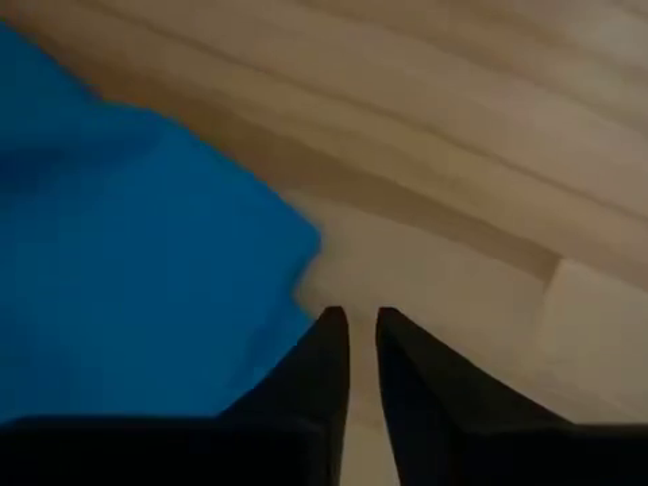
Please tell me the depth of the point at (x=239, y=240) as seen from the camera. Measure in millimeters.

177mm

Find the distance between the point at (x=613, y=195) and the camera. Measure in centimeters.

17.9cm

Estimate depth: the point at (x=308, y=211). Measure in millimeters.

181mm

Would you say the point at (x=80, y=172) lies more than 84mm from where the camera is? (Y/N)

Y

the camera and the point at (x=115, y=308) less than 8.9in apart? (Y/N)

Y

